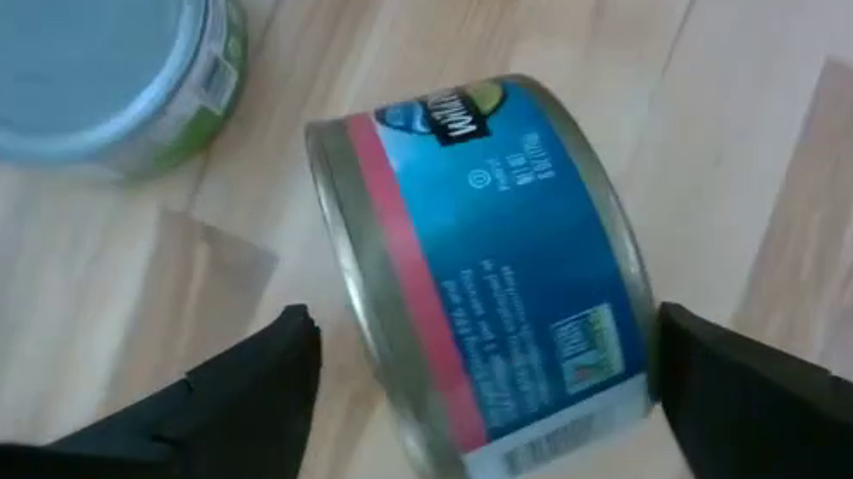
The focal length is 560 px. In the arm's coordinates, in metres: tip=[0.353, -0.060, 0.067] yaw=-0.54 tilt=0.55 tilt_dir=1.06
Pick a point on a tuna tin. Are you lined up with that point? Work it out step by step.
Tuna tin: at (486, 248)
Spot straight below the gripper: (484, 335)
Gap right in the picture ≈ -0.001 m
Gap up in the picture ≈ 0.012 m
Picture right, in the arm's axes = (cos(yaw), sin(yaw)) = (cos(-0.54), sin(-0.54)) = (0.858, -0.514)
Picture up, in the arm's axes = (-sin(yaw), cos(yaw)) = (0.514, 0.858)
Move = gap right * picture right + gap up * picture up = -0.001 * (0.858, -0.514) + 0.012 * (0.514, 0.858) = (0.005, 0.011) m
Target = tip + move = (0.353, -0.060) + (0.005, 0.011) = (0.358, -0.049) m
Length of the move = sqrt(0.005^2 + 0.011^2) = 0.012 m
Lined up (within 0.02 m)? 0.012 < 0.02, so yes
